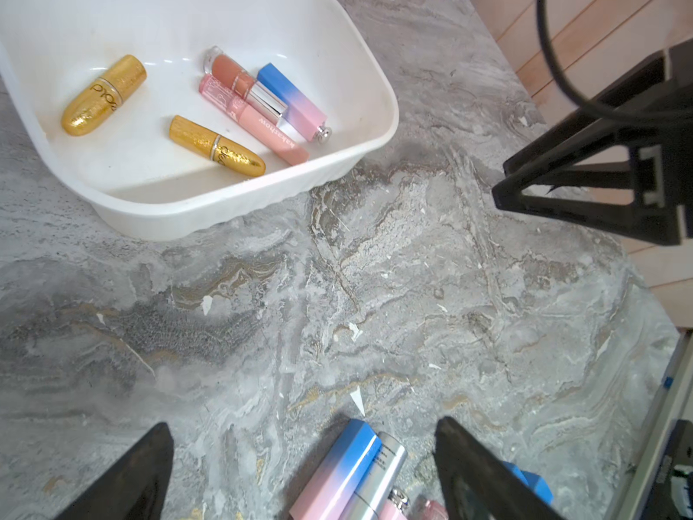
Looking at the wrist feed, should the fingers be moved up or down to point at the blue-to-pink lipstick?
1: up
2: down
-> 1
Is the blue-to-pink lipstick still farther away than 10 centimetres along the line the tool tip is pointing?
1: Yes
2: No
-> 1
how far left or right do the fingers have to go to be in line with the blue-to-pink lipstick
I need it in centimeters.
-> 1.0 centimetres to the left.
